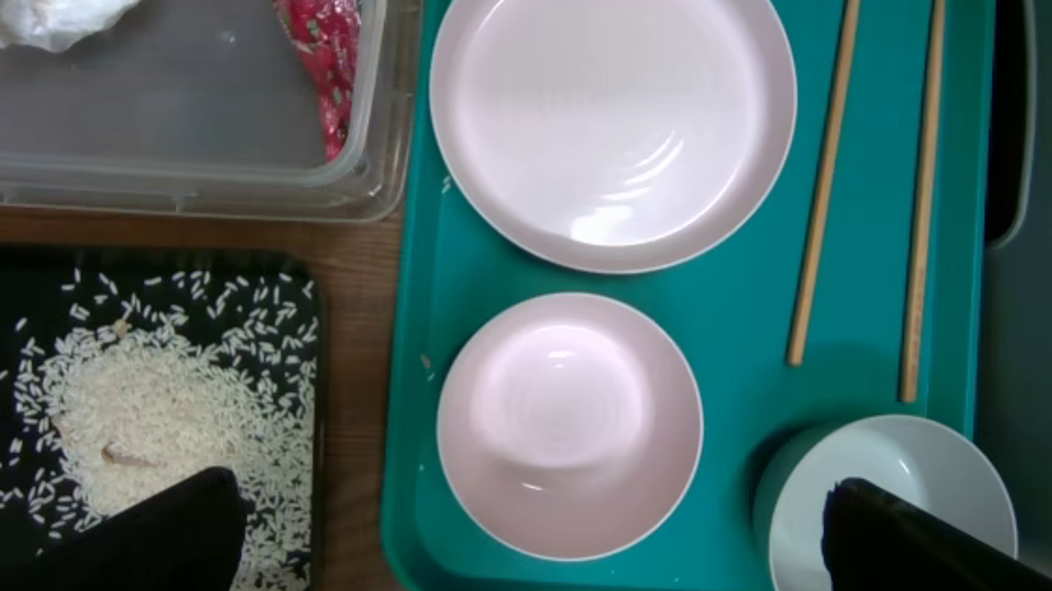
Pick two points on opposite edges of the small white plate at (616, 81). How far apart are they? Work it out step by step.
Real size ≈ 18.5 cm
Opposite edges: (431, 111), (794, 111)
Apparent size = 794 − 431 = 363 px
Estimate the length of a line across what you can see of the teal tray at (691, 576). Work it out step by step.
Real size ≈ 30.3 cm
Opposite edges: (404, 265), (978, 295)
Apparent size = √((978 − 404)² + (295 − 265)²) = 575 px
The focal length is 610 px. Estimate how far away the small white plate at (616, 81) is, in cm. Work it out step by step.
Distance from the camera = focal length × real size / apparent size = 610 × 18.5 / 363 = 31.1 cm
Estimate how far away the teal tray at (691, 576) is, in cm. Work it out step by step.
Distance from the camera = focal length × real size / apparent size = 610 × 30.3 / 575 = 32.1 cm
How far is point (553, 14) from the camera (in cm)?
31.8
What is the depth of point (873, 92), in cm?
33.4
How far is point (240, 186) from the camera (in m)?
0.310
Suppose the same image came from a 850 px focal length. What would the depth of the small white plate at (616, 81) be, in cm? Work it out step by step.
Distance from the camera = focal length × real size / apparent size = 850 × 18.5 / 363 = 43.3 cm
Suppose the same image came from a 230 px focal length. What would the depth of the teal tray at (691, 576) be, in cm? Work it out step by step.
Distance from the camera = focal length × real size / apparent size = 230 × 30.3 / 575 = 12.1 cm
